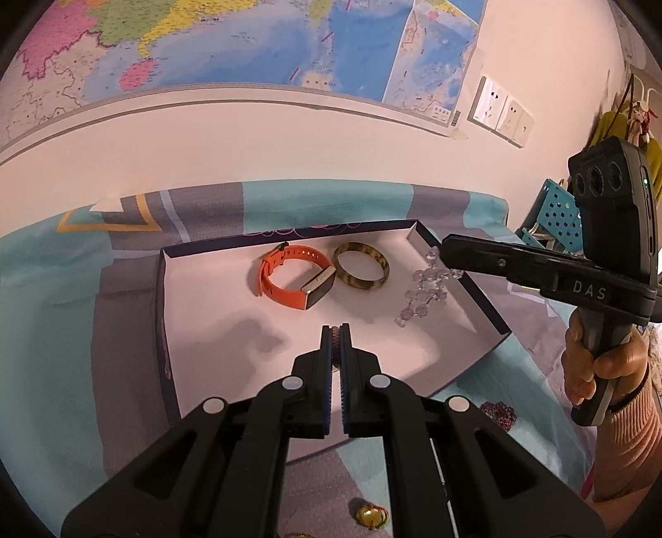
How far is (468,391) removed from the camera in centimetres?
19.0

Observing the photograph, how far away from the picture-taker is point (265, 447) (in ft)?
0.162

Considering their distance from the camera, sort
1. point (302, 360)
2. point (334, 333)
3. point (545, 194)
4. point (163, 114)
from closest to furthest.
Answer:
1. point (302, 360)
2. point (334, 333)
3. point (163, 114)
4. point (545, 194)

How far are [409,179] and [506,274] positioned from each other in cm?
29.2

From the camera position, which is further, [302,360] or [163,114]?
[163,114]

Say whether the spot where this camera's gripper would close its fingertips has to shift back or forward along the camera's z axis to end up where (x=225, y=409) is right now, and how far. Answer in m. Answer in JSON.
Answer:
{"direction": "back", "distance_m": 0.068}

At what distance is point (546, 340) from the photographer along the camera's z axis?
10.04 inches

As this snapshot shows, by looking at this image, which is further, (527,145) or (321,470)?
(527,145)

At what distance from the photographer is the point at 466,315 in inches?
10.15

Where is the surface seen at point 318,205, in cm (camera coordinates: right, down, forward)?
(-1.8, -7.7, 31.1)

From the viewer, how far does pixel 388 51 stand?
21.2cm

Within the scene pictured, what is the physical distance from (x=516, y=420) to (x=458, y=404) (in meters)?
0.212

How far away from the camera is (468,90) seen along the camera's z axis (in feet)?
0.928

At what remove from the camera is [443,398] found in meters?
0.182

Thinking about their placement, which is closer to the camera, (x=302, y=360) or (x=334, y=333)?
(x=302, y=360)

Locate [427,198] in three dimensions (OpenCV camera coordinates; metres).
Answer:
(0.157, -0.115, 0.394)

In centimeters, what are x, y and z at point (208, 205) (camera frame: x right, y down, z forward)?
(-13.4, -6.7, 24.6)

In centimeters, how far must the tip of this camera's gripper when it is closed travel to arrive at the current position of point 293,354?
6.9

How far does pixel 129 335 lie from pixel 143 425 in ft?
0.244

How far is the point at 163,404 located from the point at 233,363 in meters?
0.064

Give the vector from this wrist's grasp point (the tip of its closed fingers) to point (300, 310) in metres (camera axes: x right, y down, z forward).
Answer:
(-0.027, 0.002, 0.083)

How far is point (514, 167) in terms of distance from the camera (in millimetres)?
477

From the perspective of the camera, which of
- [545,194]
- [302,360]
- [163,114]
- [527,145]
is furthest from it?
[545,194]

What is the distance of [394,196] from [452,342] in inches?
8.81

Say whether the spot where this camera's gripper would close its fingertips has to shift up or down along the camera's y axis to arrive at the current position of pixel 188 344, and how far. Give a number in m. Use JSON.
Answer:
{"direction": "down", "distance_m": 0.024}

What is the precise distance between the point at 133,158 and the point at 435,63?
15.06 inches

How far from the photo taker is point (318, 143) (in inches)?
10.86
